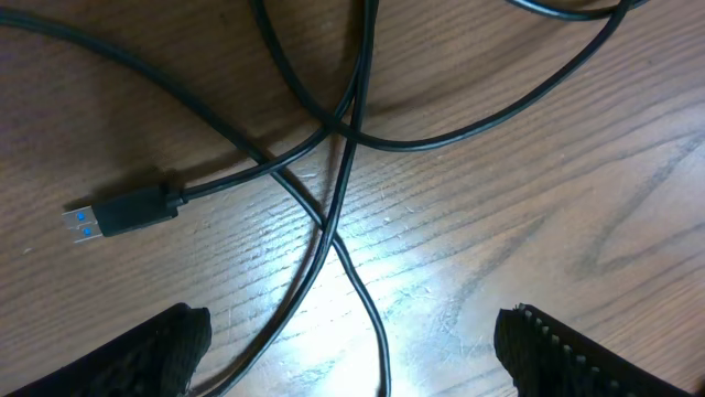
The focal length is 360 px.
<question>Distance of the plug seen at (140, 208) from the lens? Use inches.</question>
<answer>Approximately 5.3 in.</answer>
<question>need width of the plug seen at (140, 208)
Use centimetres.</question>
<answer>Approximately 1.3 cm.</answer>
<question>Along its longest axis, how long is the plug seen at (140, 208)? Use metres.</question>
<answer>Approximately 0.044 m.</answer>
